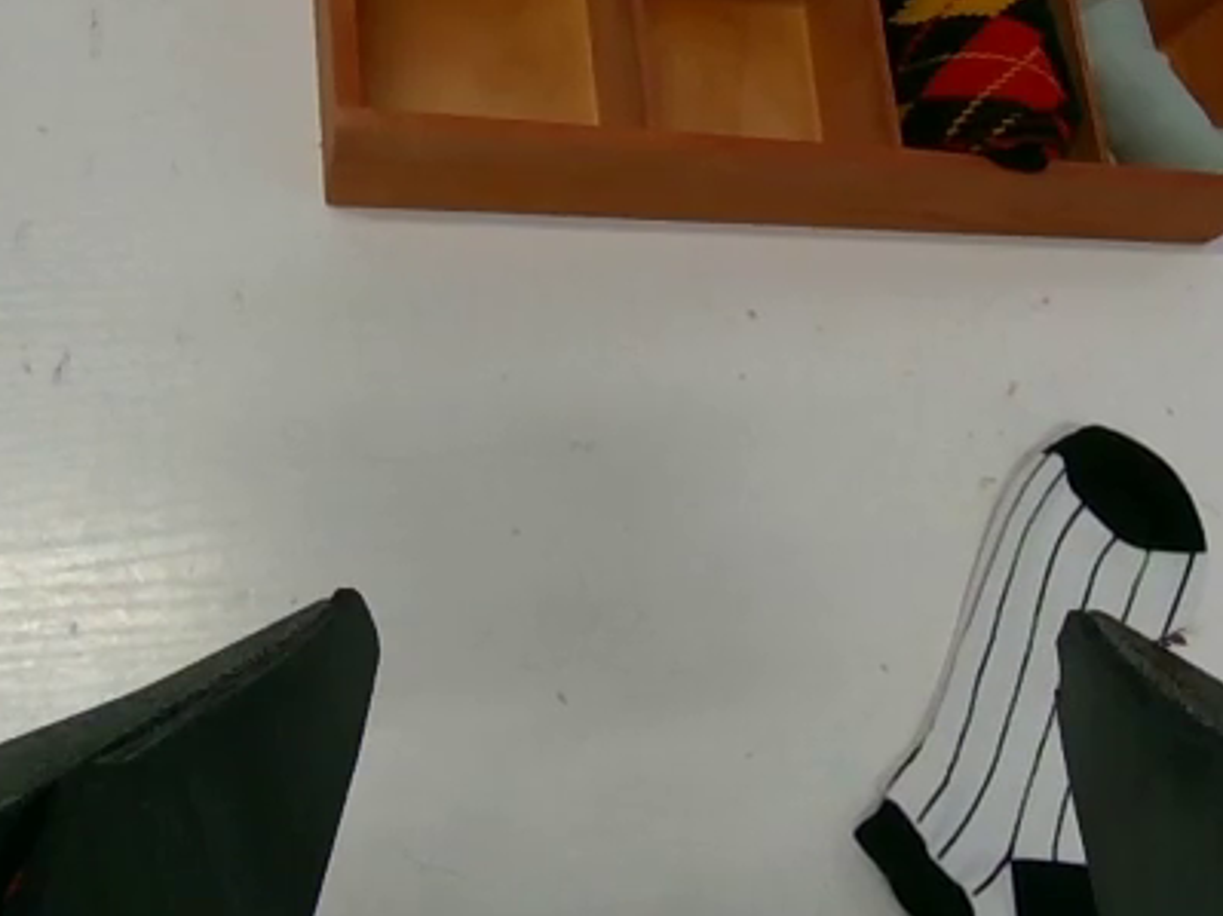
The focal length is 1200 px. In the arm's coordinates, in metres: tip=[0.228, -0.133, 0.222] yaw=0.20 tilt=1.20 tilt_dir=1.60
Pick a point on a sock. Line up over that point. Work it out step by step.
Sock: pixel (970, 834)
Spot straight below the gripper: (436, 739)
Gap right in the picture ~ 0.174 m
Gap up in the picture ~ -0.024 m
Picture right, in the arm's axes = (cos(yaw), sin(yaw)) = (cos(0.20), sin(0.20)) = (0.980, 0.199)
Picture up, in the arm's axes = (-sin(yaw), cos(yaw)) = (-0.199, 0.980)
Move = gap right * picture right + gap up * picture up = 0.174 * (0.980, 0.199) + (-0.024) * (-0.199, 0.980) = (0.175, 0.011) m
Goal = tip + move = (0.228, -0.133) + (0.175, 0.011) = (0.403, -0.122) m
Length of the move = sqrt(0.175**2 + 0.011**2) = 0.175 m
Lined up to begin with (within 0.02 m)? 0.175 >= 0.02, so no
